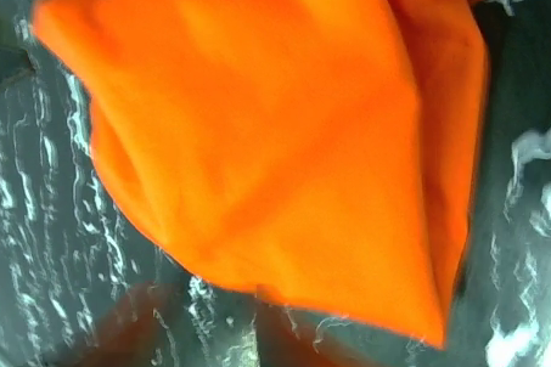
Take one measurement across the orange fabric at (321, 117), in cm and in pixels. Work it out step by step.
Real size ≈ 16.2 cm
Edges: (85, 84), (477, 140)
Apparent size = √((477 - 85)² + (140 - 84)²) = 396 px
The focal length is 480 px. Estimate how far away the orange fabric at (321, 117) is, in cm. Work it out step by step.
Distance = focal length · real size / apparent size = 480 · 16.2 / 396 = 19.6 cm
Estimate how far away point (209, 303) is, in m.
0.339
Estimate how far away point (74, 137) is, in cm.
38.8
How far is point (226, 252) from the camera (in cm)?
23.8
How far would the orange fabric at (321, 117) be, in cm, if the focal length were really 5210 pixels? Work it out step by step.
Distance = focal length · real size / apparent size = 5210 · 16.2 / 396 = 213.1 cm
